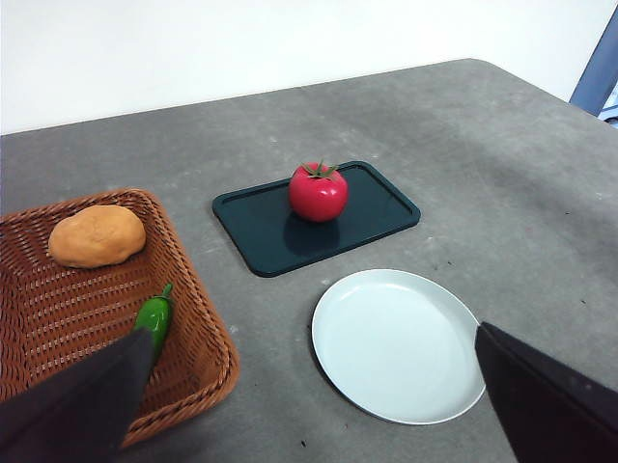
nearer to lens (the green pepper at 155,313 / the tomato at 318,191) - The green pepper
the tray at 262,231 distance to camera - 576 mm
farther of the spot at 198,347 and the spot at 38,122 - The spot at 38,122
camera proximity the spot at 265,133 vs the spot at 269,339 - The spot at 269,339
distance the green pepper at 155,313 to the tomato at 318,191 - 243 mm
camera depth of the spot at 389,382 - 436 mm
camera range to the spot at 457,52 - 1102 mm
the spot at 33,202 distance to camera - 579 mm
